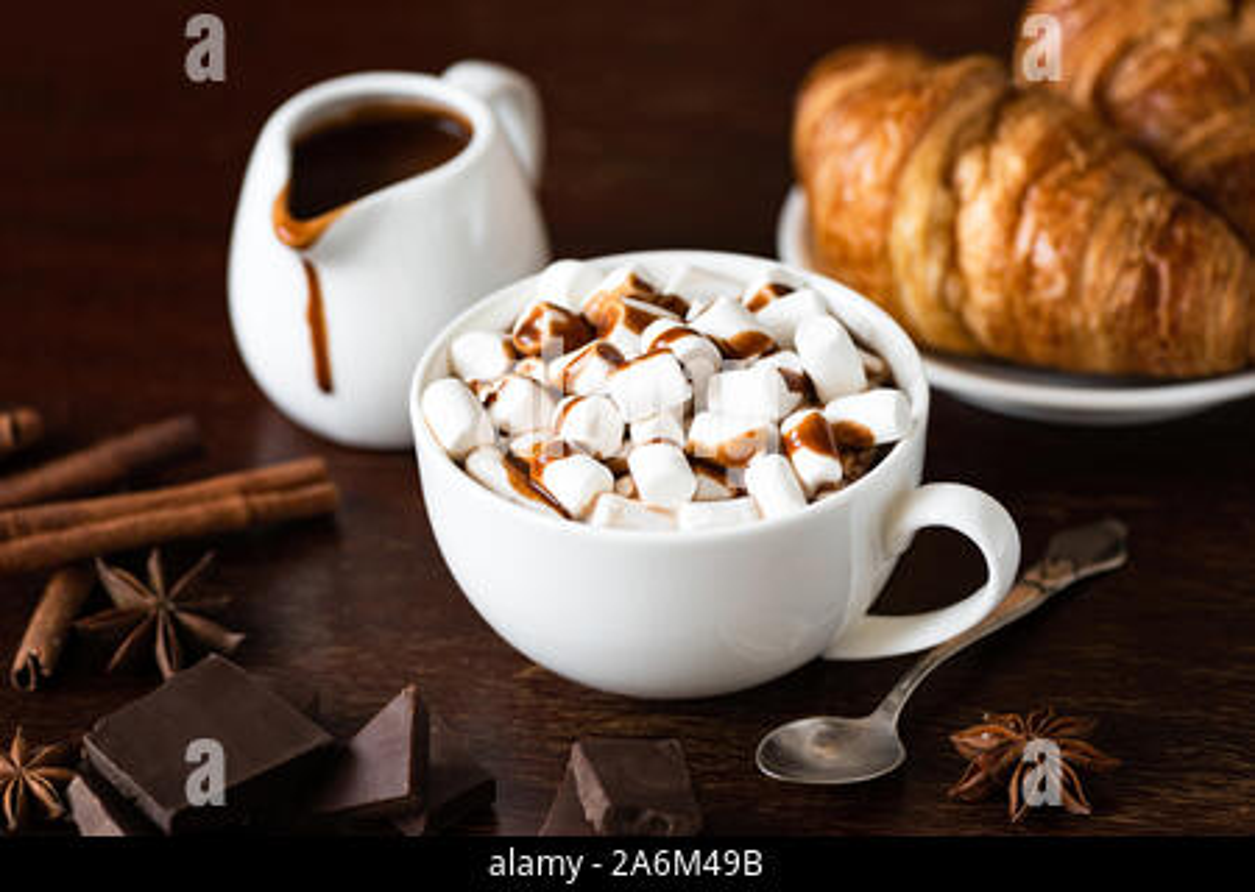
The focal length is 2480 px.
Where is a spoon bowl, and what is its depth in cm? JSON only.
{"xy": [832, 751], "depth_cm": 50.8}
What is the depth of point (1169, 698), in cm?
52.4
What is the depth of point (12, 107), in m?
0.753
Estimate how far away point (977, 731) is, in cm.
50.7
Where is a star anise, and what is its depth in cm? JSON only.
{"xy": [157, 617], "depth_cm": 53.4}
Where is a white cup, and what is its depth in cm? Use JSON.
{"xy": [712, 570], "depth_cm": 48.1}
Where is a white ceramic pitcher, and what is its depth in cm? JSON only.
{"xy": [383, 252], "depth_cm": 57.3}
